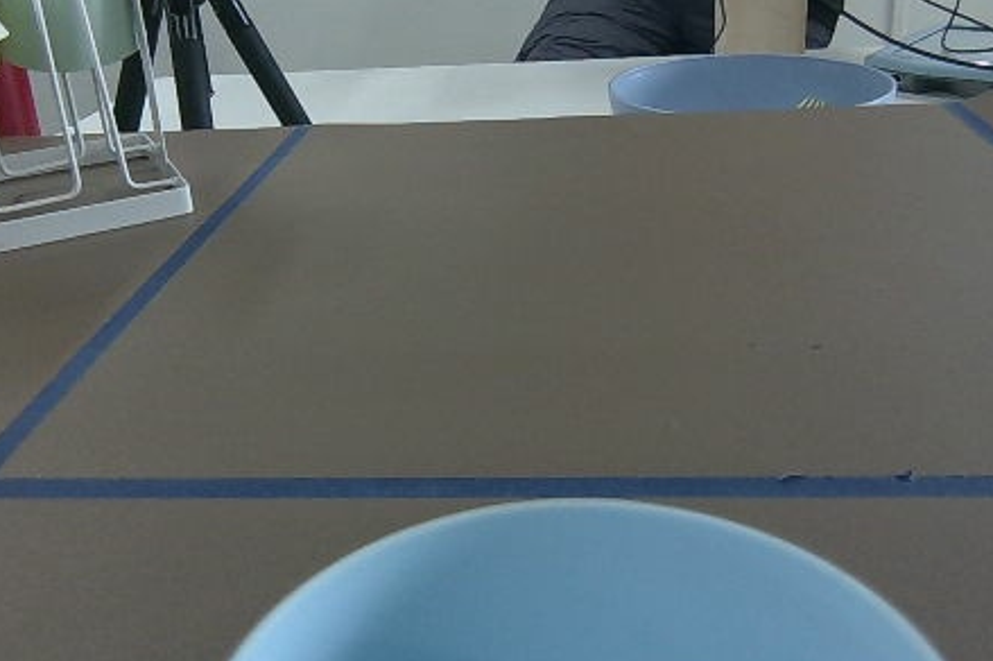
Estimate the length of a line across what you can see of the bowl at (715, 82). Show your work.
True span ≈ 19.6 cm
Edges: (609, 87), (891, 77)
Span in pixels = √((891 - 609)² + (87 - 77)²) = 282 px
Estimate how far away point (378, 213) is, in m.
0.514
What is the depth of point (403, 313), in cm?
40.3
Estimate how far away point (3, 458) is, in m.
0.322
